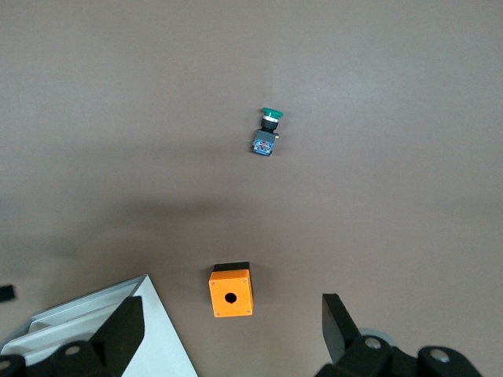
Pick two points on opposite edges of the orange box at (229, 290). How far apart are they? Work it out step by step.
True span ≈ 7.8 cm
Opposite edges: (209, 292), (252, 288)
Span in pixels = √((252 − 209)² + (292 − 288)²) = 43 px
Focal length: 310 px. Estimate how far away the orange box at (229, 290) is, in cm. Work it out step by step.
Depth = focal length × true span / span in pixels = 310 × 7.8 / 43 = 56.2 cm
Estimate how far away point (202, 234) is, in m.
0.598
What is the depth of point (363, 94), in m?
0.522
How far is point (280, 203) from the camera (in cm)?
57.5
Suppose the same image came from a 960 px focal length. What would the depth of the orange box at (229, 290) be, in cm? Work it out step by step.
Depth = focal length × true span / span in pixels = 960 × 7.8 / 43 = 174.1 cm
